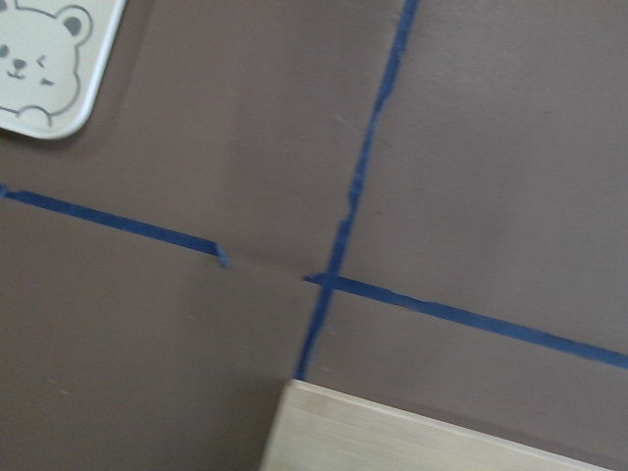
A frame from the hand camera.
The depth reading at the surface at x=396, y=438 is 31.5 cm.
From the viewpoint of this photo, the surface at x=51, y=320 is 35.5 cm away.
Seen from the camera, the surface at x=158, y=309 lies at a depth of 34.8 cm.
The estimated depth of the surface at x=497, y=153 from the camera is 33.1 cm.
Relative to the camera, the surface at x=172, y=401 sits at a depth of 34.4 cm.
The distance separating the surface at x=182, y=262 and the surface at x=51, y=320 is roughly 11.4 cm.
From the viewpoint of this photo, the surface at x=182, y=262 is 34.8 cm away.
